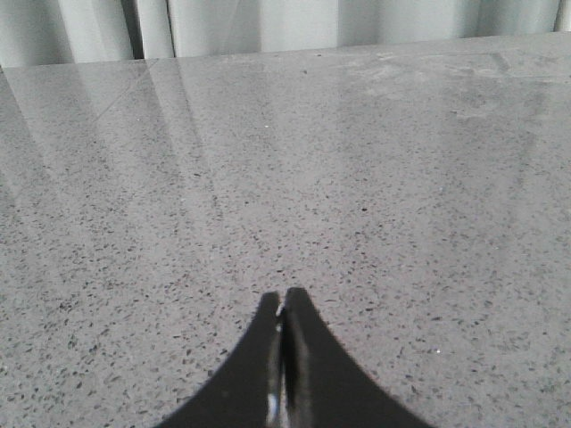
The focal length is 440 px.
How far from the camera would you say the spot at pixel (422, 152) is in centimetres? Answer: 32.4cm
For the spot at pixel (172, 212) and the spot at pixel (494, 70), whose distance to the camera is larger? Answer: the spot at pixel (494, 70)
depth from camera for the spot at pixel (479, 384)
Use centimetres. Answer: 16.4cm
